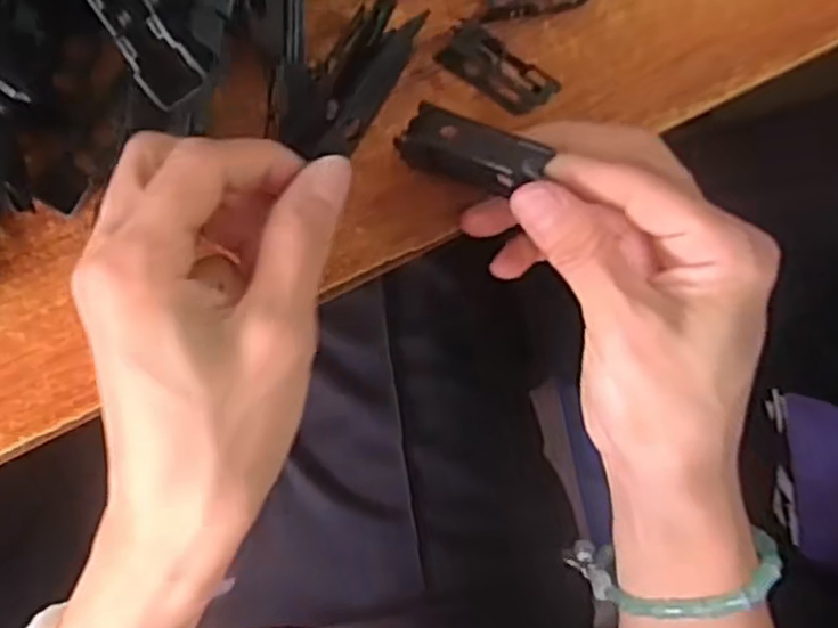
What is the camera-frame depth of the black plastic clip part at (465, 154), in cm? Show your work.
Edges: (403, 129), (542, 178)
Actual span parallel to the image plane ≈ 4.7 cm
Span in the image = √((542 - 403)² + (178 - 129)²) = 147 px
Focal length ≈ 840 px
Depth = focal length · actual span / span in the image = 840 · 4.7 / 147 = 26.9 cm
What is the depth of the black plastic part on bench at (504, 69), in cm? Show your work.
Edges: (450, 32), (550, 100)
Actual span parallel to the image plane ≈ 4.1 cm
Span in the image = √((550 - 450)² + (100 - 32)²) = 121 px
Depth = focal length · actual span / span in the image = 840 · 4.1 / 121 = 28.5 cm
